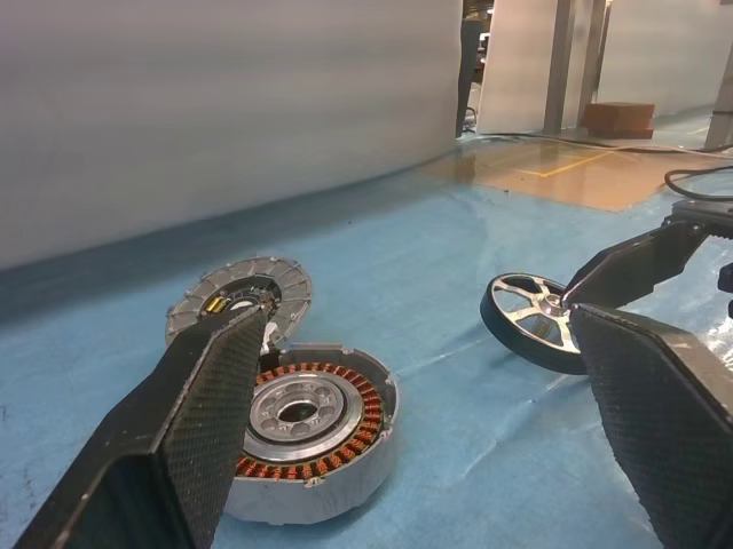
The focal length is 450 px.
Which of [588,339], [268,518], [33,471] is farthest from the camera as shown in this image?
[33,471]

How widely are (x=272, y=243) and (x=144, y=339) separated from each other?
20.3cm

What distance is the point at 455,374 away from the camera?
273 millimetres

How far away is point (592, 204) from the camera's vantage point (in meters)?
0.56

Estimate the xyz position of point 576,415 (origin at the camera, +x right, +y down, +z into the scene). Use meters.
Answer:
(0.109, 0.073, 0.233)

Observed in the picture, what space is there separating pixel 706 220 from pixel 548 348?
9.9 centimetres

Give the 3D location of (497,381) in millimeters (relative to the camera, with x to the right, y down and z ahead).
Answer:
(76, 62, 264)

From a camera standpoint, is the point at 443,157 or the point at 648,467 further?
the point at 443,157

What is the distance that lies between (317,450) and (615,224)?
0.44m

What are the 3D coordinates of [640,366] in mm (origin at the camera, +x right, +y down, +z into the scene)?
(47, 16, 77)

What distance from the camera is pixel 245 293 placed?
0.28m

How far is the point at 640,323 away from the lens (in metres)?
0.08

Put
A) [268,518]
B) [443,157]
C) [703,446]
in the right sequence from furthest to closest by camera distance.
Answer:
[443,157], [268,518], [703,446]

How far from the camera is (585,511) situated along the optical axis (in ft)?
0.60

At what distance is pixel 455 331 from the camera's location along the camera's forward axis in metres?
0.32

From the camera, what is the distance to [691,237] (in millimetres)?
204

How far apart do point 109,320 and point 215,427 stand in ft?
1.13

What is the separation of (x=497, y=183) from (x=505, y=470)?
1.792 ft

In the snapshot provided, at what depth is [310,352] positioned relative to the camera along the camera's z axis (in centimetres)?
23.9

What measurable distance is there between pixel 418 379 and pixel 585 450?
0.317ft

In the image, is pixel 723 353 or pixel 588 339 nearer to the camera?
pixel 588 339

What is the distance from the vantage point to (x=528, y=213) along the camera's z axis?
1.789ft

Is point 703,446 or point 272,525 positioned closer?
point 703,446
